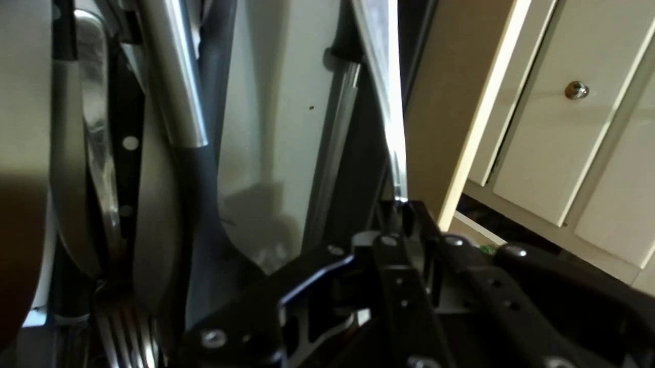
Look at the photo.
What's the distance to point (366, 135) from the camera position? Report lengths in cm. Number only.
25.3
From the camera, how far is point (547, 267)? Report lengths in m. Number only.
0.111
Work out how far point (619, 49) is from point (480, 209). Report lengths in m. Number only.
0.364
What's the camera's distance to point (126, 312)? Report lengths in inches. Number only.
8.8
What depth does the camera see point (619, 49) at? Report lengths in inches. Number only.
22.6
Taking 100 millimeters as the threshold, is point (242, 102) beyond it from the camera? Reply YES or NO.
YES
